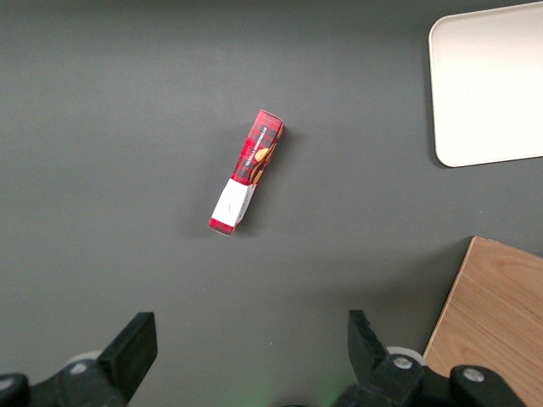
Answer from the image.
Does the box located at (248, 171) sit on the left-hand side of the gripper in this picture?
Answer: yes
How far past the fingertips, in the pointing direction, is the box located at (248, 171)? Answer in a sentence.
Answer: Depth-wise, along the approach, the box located at (248, 171) lies in front of the fingers by 376 millimeters.
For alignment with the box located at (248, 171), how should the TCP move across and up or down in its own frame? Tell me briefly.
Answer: Shift 27 millimeters left and 49 millimeters up.
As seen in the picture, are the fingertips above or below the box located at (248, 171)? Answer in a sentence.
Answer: In the picture, the fingertips are below the box located at (248, 171).
